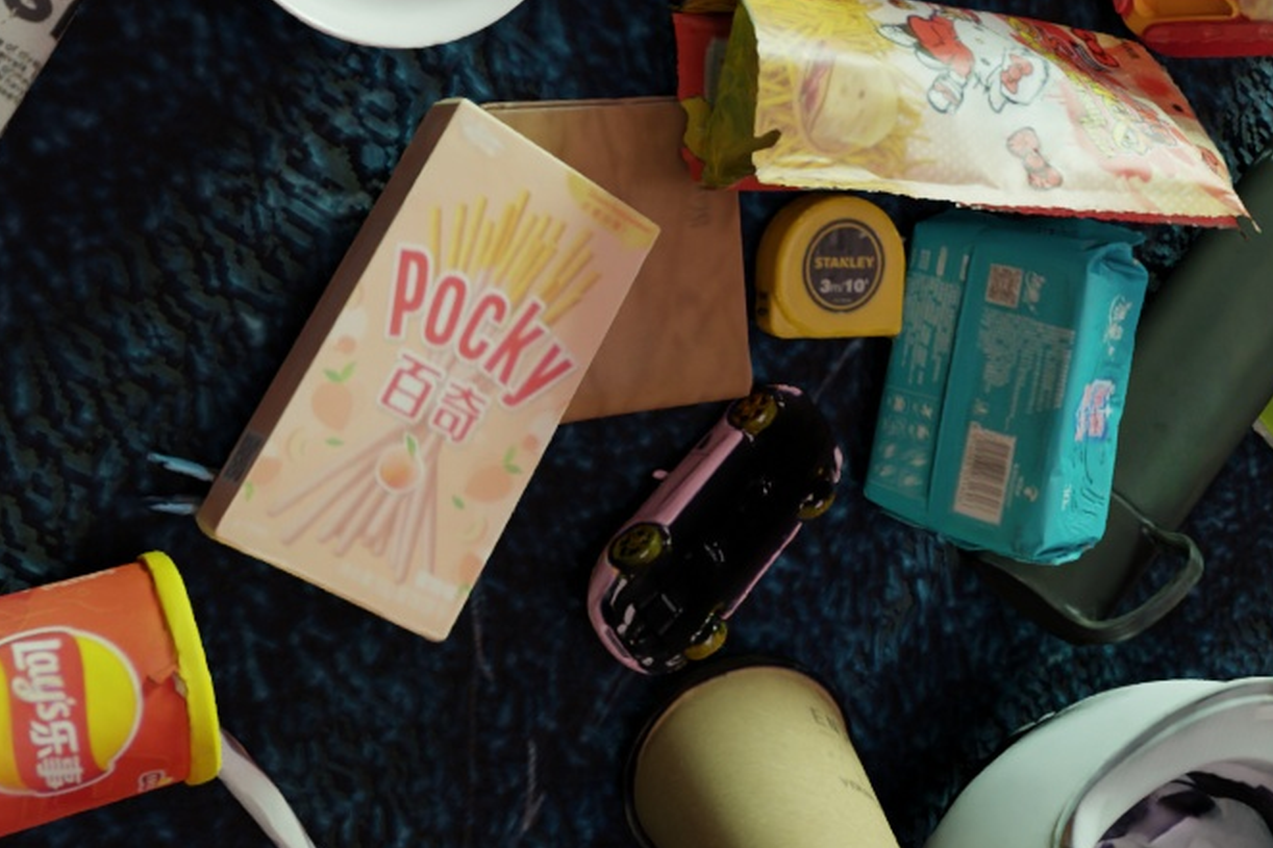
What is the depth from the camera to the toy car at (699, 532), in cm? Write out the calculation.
Edge pixels: (814, 402), (610, 656)
Real size across the line of sight ≈ 12.1 cm
Apparent size = √((814 − 610)² + (656 − 402)²) = 326 px
Focal length ≈ 1760 px
Depth = focal length × real size / apparent size = 1760 × 12.1 / 326 = 65.3 cm
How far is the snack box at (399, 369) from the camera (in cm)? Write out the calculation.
Edge pixels: (546, 150), (313, 584)
Real size across the line of sight ≈ 16.0 cm
Apparent size = √((546 − 313)² + (584 − 150)²) = 493 px
Depth = focal length × real size / apparent size = 1760 × 16.0 / 493 = 57.1 cm
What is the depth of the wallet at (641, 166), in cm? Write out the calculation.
Edge pixels: (598, 99), (677, 408)
Real size across the line of sight ≈ 11.4 cm
Apparent size = √((677 − 598)² + (408 − 99)²) = 319 px
Depth = focal length × real size / apparent size = 1760 × 11.4 / 319 = 62.9 cm
